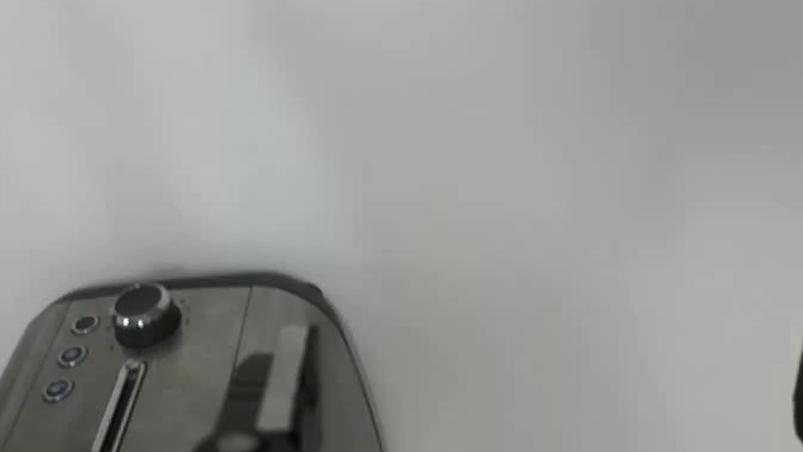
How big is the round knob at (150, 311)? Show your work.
True span ≈ 2.5 cm
Endpoints: (113, 330), (173, 300)
Span in the image = sqrt((173 - 113)^2 + (330 - 300)^2) = 67 px
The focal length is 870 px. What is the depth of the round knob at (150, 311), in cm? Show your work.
Depth = focal length * true span / span in the image = 870 * 2.5 / 67 = 32.5 cm
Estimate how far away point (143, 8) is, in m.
0.33
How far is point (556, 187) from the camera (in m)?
0.35
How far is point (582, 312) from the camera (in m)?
0.38
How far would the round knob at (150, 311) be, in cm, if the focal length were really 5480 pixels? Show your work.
Depth = focal length * true span / span in the image = 5480 * 2.5 / 67 = 204.5 cm
